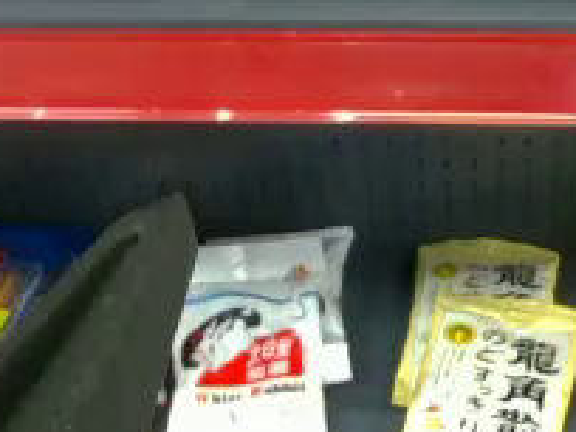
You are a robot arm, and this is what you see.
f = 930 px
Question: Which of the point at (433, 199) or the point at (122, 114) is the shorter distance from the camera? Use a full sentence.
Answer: Of the point at (433, 199) and the point at (122, 114), the shallower in depth is the point at (122, 114).

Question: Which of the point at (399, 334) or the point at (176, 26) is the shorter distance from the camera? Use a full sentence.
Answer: Of the point at (399, 334) and the point at (176, 26), the shallower in depth is the point at (176, 26).

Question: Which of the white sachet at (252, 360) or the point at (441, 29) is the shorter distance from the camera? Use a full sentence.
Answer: Of the white sachet at (252, 360) and the point at (441, 29), the shallower in depth is the point at (441, 29).

